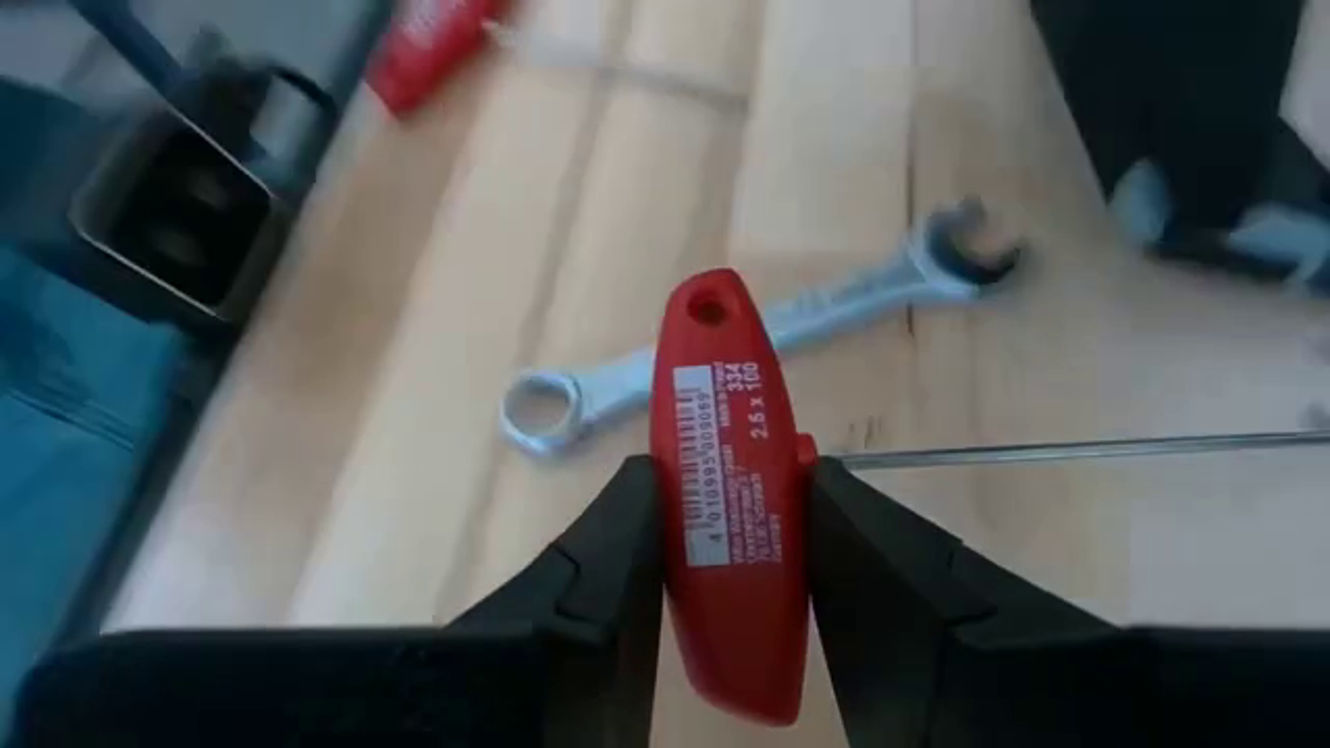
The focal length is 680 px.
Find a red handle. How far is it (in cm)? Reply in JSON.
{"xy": [732, 453], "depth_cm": 10.1}
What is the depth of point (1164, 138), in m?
0.144
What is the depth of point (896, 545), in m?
0.074
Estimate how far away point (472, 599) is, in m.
0.151
